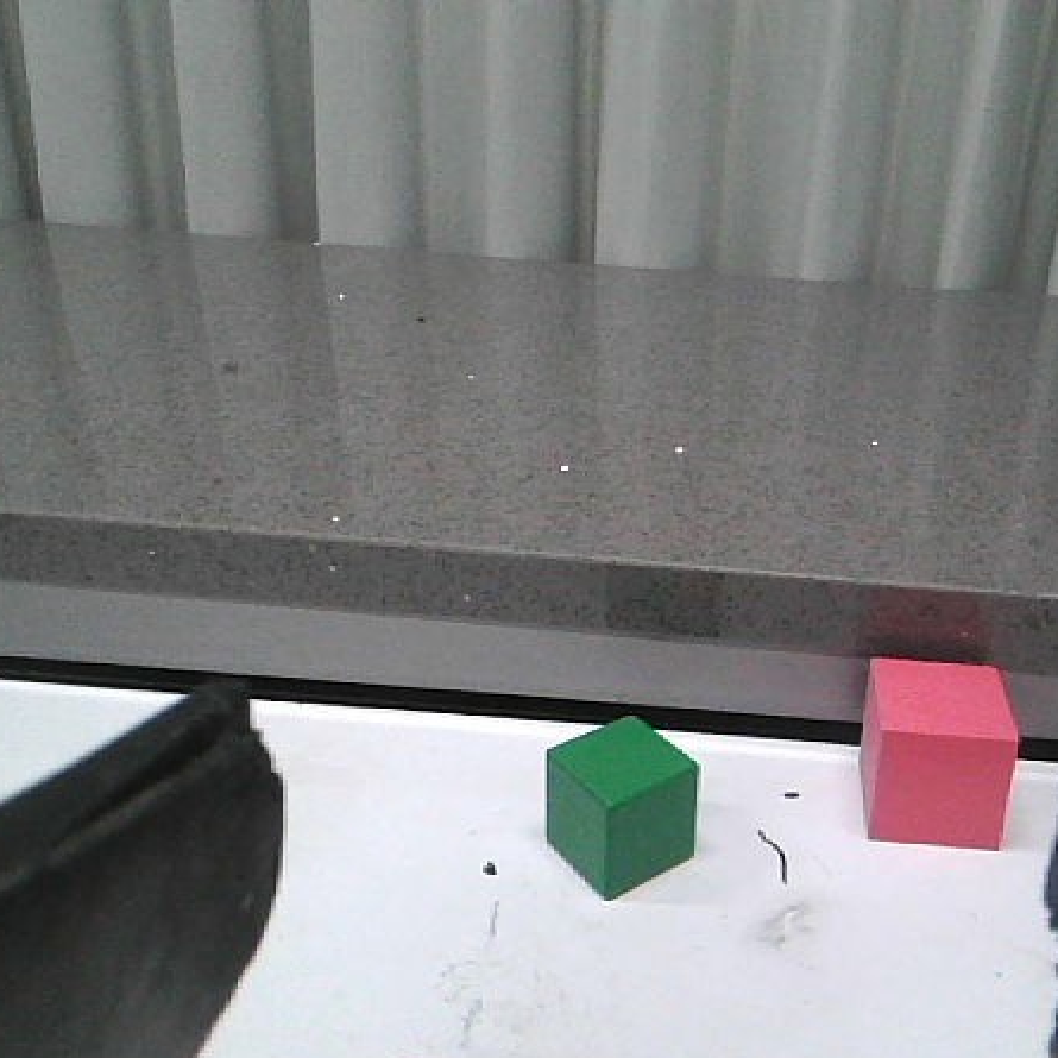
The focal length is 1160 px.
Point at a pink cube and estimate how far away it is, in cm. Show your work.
Location: (940, 726)
Opposite edges: (931, 843), (946, 663)
Apparent size = √((946 - 931)² + (843 - 663)²) = 181 px
Actual size ≈ 8.2 cm
Depth = focal length × actual size / apparent size = 1160 × 8.2 / 181 = 52.6 cm
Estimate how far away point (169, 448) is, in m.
0.66
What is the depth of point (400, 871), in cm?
49.5
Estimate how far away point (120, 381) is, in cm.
75.4
